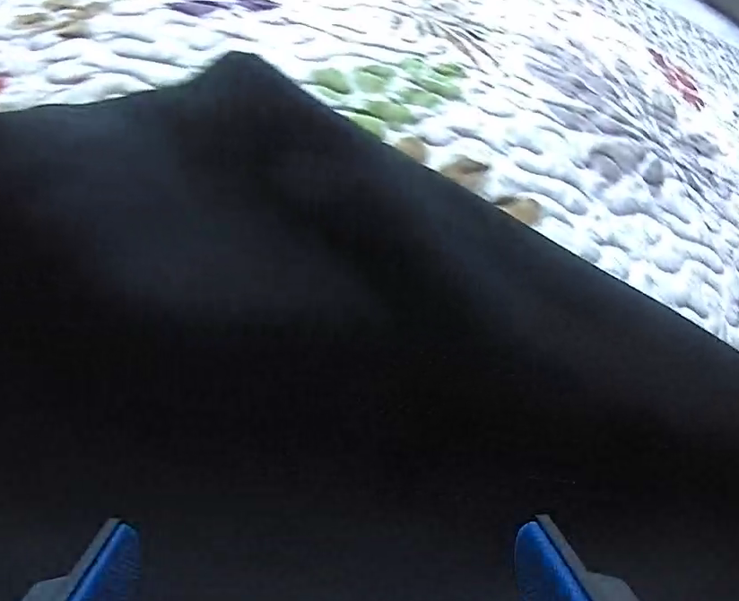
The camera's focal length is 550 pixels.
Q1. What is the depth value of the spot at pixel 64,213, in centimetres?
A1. 14.4 centimetres

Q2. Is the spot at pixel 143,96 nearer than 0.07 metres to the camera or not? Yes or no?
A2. no

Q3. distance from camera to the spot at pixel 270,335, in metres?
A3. 0.152 metres

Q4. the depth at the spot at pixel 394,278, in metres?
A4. 0.169 metres

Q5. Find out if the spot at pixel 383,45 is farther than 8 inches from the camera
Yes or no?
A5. yes

